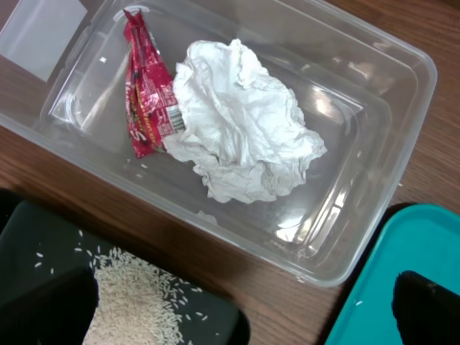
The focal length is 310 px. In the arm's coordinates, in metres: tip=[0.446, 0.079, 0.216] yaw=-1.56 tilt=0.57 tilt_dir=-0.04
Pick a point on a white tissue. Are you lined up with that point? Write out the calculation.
White tissue: at (246, 140)
Going straight down, the gripper lands at: (237, 232)
Offset right in the picture ≈ 0.008 m
Offset up in the picture ≈ 0.087 m
Picture right, in the arm's axes = (cos(yaw), sin(yaw)) = (cos(-1.56), sin(-1.56)) = (0.011, -1.000)
Picture up, in the arm's axes = (-sin(yaw), cos(yaw)) = (1.000, 0.011)
Move = offset right · picture right + offset up · picture up = 0.008 · (0.011, -1.000) + 0.087 · (1.000, 0.011) = (0.087, -0.007) m
Goal = tip + move = (0.446, 0.079) + (0.087, -0.007) = (0.533, 0.072) m
Distance to move = √(0.087² + (-0.007)²) = 0.087 m
Lined up (within 0.02 m)? 0.087 ≥ 0.02, so no
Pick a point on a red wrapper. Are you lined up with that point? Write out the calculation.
Red wrapper: at (152, 110)
Going straight down, the gripper lands at: (237, 232)
Offset right in the picture ≈ -0.082 m
Offset up in the picture ≈ 0.116 m
Picture right, in the arm's axes = (cos(yaw), sin(yaw)) = (cos(-1.56), sin(-1.56)) = (0.011, -1.000)
Picture up, in the arm's axes = (-sin(yaw), cos(yaw)) = (1.000, 0.011)
Move = offset right · picture right + offset up · picture up = -0.082 · (0.011, -1.000) + 0.116 · (1.000, 0.011) = (0.115, 0.083) m
Goal = tip + move = (0.446, 0.079) + (0.115, 0.083) = (0.561, 0.162) m
Distance to move = √(0.115² + 0.083²) = 0.142 m
Lined up (within 0.02 m)? 0.142 ≥ 0.02, so no
